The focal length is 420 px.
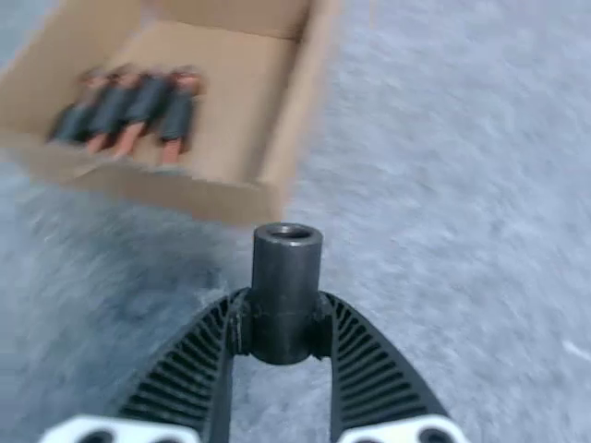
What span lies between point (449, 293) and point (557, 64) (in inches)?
7.34

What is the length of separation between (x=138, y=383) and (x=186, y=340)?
16 millimetres

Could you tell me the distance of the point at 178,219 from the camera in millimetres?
230

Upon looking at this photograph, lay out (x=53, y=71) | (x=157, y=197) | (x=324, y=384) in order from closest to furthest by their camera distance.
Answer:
(x=324, y=384)
(x=157, y=197)
(x=53, y=71)

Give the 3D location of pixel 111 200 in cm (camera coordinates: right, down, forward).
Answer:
(-11.0, -1.2, 23.6)

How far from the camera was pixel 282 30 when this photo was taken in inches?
11.33

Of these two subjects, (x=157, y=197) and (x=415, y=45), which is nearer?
(x=157, y=197)

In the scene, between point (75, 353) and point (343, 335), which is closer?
point (343, 335)

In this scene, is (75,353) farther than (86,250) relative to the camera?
No

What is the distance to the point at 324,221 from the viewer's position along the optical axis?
0.746 ft

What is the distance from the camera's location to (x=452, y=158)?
0.806 feet

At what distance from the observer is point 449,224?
0.740 feet

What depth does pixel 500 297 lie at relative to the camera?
207 mm

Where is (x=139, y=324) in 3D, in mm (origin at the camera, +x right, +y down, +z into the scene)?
(-80, 50, 202)

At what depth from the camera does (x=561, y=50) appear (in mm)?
286

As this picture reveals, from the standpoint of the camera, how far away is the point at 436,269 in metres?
0.213

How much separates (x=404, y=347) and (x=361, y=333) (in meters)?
0.100

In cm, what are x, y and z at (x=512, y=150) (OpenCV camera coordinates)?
(12.2, -4.2, 24.7)

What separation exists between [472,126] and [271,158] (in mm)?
141

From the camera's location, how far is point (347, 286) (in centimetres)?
21.0

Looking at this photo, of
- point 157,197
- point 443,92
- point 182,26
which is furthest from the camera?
point 182,26

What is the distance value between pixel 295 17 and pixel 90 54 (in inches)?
5.24

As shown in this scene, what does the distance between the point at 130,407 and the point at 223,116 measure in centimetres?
21.0
